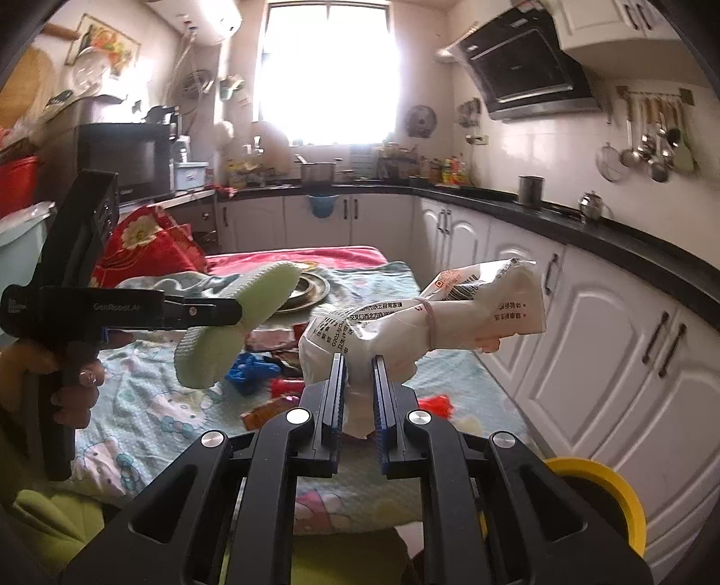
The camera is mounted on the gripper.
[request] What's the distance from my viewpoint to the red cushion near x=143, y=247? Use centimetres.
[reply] The camera is separated from the red cushion near x=143, y=247 by 52.1 centimetres.
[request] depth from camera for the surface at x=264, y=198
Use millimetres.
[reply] The camera is separated from the surface at x=264, y=198 by 1553 millimetres.
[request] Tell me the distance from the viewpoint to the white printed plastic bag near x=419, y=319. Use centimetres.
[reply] Measured from the camera, the white printed plastic bag near x=419, y=319 is 14.4 centimetres away.
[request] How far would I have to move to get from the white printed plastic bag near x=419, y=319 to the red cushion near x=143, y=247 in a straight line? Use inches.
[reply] The direct distance between the white printed plastic bag near x=419, y=319 and the red cushion near x=143, y=247 works out to 27.1 inches.
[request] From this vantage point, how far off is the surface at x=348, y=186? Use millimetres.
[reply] From where the picture was taken, the surface at x=348, y=186 is about 1621 millimetres away.
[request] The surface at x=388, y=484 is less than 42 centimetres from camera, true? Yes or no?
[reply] Yes
